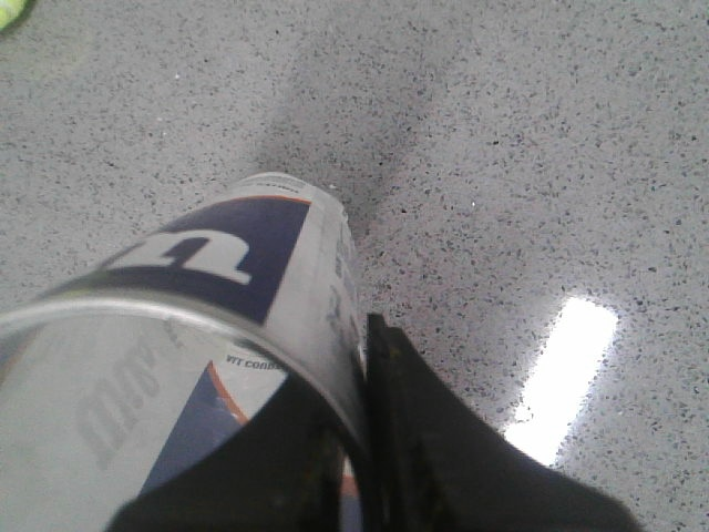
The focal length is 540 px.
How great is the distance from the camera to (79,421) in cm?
13.1

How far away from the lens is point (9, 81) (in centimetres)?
35.3

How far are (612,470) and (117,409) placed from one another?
0.225m

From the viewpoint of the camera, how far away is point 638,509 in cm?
25.3

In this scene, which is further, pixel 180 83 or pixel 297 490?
pixel 180 83

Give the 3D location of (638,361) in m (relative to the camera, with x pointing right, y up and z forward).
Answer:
(0.135, -0.058, 0.262)

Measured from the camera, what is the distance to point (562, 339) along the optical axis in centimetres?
26.9

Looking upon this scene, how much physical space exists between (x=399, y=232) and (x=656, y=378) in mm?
142

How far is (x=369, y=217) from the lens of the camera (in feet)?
0.969

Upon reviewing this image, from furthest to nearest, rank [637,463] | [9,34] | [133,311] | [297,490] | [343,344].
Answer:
[9,34]
[637,463]
[343,344]
[133,311]
[297,490]

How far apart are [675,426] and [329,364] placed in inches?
9.07

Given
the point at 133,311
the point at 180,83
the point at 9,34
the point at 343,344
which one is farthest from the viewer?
the point at 9,34

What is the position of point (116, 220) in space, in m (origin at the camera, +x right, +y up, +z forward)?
(-0.142, 0.013, 0.324)

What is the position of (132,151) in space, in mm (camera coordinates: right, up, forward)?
(-134, 54, 329)

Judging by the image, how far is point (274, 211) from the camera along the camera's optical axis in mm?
157

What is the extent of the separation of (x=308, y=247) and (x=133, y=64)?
25.9 centimetres

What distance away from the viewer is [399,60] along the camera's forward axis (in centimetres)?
30.5

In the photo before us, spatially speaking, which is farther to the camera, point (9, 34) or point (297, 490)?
point (9, 34)

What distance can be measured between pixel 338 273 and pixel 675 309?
198 millimetres

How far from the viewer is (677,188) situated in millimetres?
269

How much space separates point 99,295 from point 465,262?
0.719 ft

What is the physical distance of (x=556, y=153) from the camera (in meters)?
0.282

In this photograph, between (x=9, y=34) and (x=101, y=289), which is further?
(x=9, y=34)
